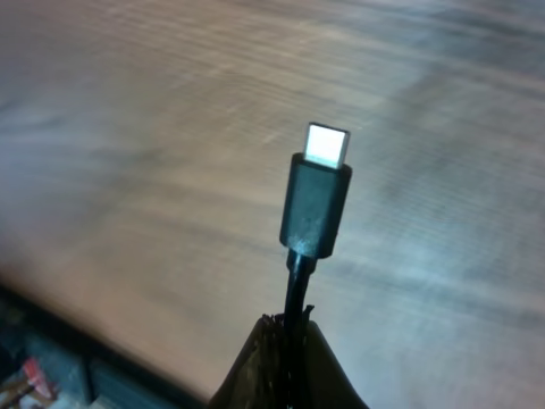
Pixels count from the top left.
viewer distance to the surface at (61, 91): 22.0 centimetres
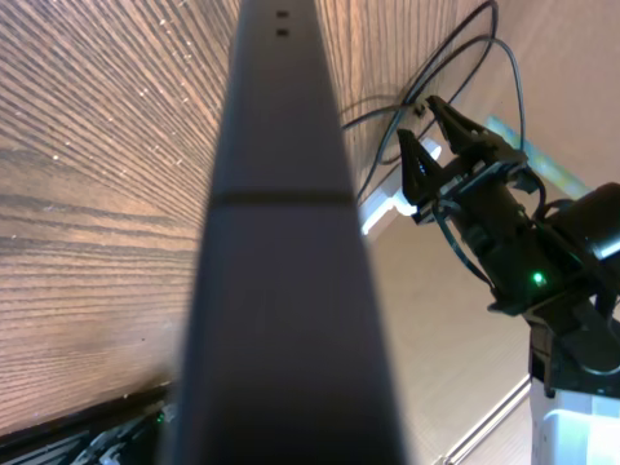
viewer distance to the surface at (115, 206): 19.9 centimetres
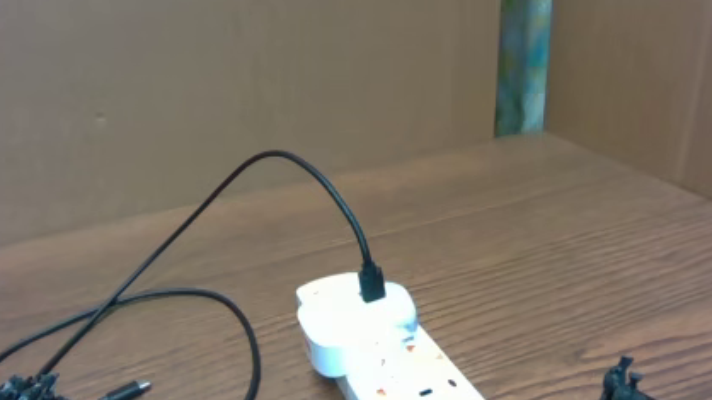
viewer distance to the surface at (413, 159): 69.4 centimetres
